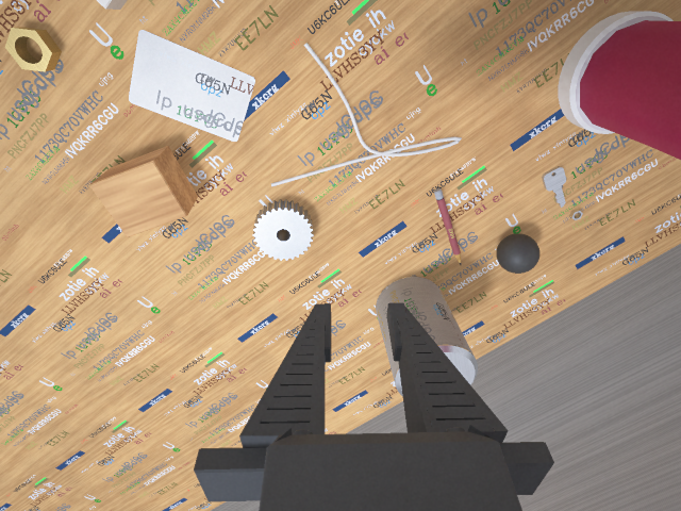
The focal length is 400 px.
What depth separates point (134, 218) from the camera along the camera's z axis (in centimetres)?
31.5

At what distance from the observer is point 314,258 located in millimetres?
398

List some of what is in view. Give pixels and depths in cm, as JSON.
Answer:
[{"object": "can", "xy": [431, 318], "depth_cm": 35.8}, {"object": "ball", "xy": [517, 253], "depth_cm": 37.5}, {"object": "pen", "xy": [447, 224], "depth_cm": 38.3}, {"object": "card", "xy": [189, 86], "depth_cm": 30.6}, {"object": "block", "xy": [146, 192], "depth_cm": 30.4}, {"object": "gear", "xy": [283, 238], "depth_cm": 36.7}]

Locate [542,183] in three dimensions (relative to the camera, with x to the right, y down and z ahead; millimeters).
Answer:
(193, -69, 378)

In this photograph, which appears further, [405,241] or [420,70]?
[405,241]

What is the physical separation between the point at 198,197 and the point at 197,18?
13.9 cm

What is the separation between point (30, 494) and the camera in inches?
21.95

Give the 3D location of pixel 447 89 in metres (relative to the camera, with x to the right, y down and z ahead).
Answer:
(0.088, -0.136, 0.325)

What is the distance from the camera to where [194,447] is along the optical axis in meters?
0.537

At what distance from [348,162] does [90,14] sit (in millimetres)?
213

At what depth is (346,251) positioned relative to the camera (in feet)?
1.304

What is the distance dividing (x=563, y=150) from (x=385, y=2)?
206mm

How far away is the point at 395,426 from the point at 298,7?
26.53 inches

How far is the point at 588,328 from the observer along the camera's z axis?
2.033 ft

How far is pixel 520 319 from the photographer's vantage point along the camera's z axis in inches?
18.46

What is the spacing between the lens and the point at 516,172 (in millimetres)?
370

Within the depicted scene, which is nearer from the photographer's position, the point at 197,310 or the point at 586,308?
the point at 197,310

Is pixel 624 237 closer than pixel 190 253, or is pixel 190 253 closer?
pixel 190 253
